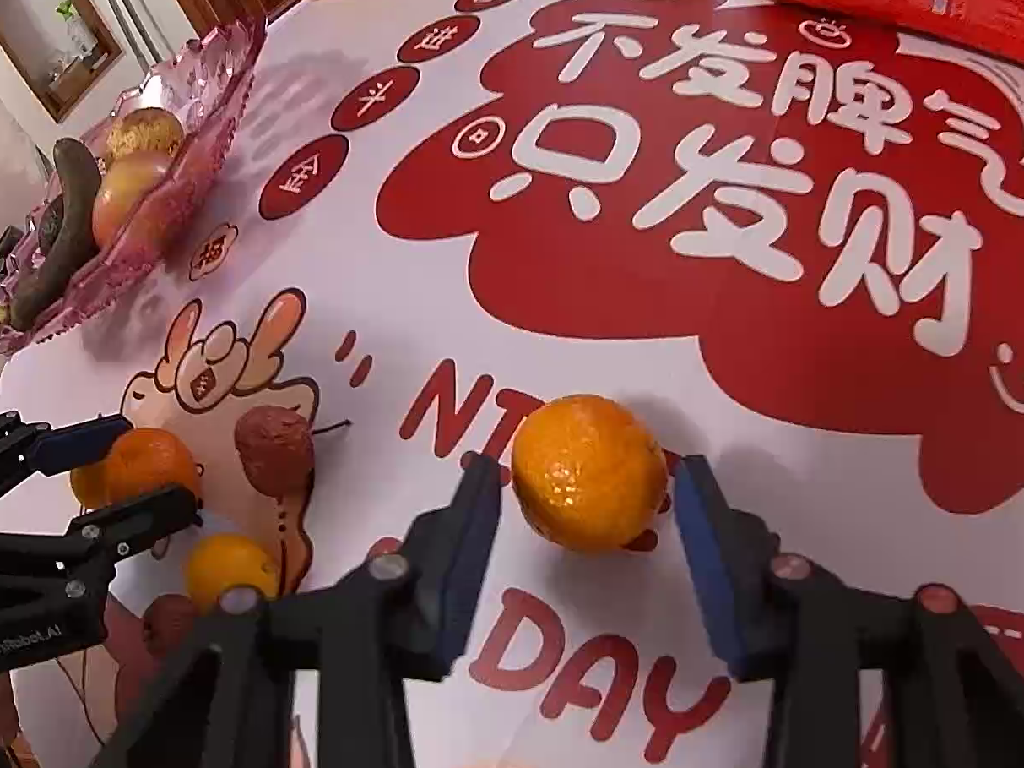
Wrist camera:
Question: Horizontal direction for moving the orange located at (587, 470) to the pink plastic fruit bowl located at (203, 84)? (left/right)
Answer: Left

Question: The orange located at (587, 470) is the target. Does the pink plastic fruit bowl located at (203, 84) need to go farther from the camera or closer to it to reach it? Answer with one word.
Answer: Closer

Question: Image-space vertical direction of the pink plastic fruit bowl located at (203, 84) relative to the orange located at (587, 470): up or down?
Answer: Up

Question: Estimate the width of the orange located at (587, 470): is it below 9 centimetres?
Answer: Yes

